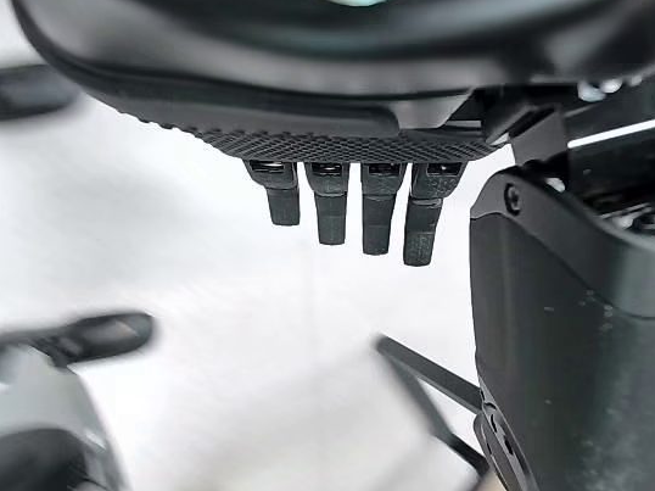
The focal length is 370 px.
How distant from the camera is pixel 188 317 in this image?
518 millimetres

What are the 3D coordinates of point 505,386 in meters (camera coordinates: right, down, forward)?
(0.038, 0.030, 0.075)

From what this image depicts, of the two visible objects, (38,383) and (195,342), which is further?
(195,342)

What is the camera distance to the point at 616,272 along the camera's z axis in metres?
0.047

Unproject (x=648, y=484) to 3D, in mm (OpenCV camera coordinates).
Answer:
(58, 43, 60)

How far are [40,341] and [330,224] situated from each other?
17.43 inches

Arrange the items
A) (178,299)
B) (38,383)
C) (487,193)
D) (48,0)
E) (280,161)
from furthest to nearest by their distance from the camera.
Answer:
(178,299) → (38,383) → (280,161) → (487,193) → (48,0)

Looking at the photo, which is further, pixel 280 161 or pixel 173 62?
pixel 280 161

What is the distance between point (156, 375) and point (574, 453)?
54.0 centimetres

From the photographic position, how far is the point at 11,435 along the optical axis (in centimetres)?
20.7

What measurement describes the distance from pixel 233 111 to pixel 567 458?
8.4 cm

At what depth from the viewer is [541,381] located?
0.064 meters

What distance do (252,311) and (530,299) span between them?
0.515m

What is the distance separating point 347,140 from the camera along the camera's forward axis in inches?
3.36

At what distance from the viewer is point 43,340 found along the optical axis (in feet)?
1.458

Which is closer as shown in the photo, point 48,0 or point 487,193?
point 48,0

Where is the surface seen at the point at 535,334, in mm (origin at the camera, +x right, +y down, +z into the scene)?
(37, 16, 63)

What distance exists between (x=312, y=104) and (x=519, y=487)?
9.5 cm

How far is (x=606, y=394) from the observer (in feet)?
0.174

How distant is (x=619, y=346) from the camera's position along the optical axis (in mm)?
50

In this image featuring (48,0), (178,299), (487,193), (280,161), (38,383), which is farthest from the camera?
(178,299)

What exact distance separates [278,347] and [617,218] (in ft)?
1.801

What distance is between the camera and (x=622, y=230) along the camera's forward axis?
1.85 inches
